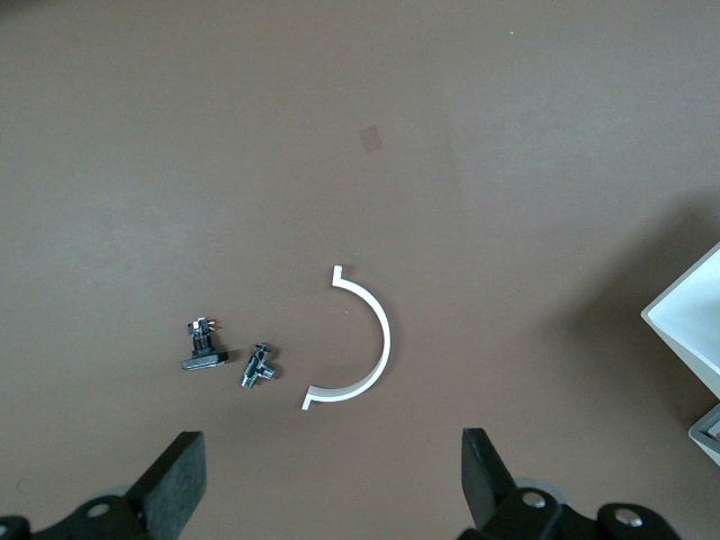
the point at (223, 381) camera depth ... 58.6 cm.
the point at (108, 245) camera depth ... 57.4 cm.
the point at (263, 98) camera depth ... 54.9 cm.
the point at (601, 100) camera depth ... 53.5 cm.
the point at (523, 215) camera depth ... 55.2 cm.
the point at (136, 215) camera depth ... 56.9 cm.
